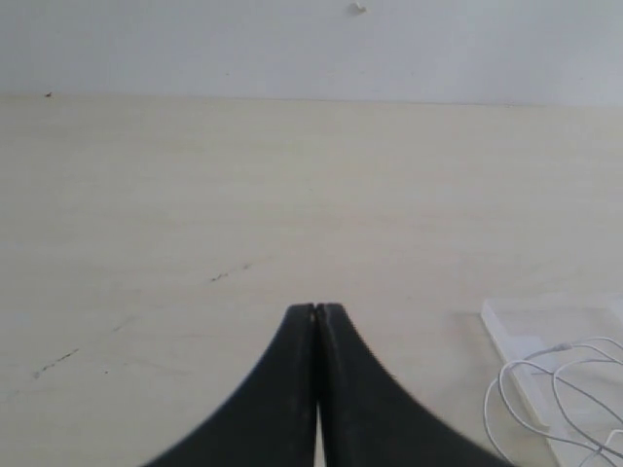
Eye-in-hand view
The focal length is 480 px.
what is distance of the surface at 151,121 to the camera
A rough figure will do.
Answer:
That's 0.59 metres.
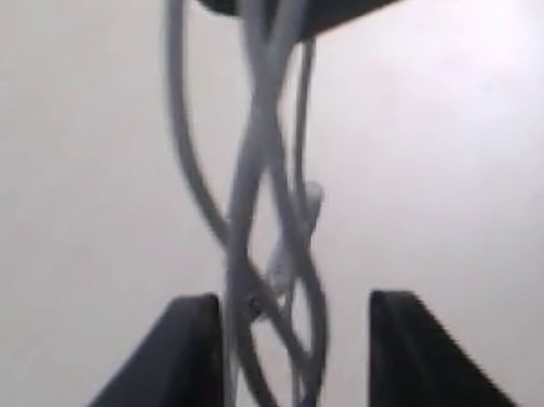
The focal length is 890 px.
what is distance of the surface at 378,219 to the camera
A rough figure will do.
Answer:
That's 0.64 metres.
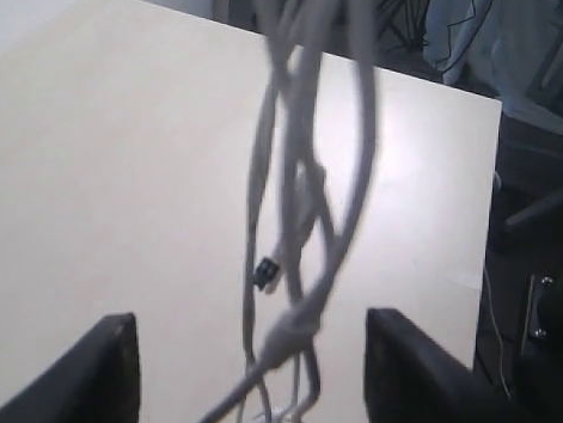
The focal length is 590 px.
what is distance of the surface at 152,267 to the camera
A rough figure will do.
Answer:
That's 0.59 metres.
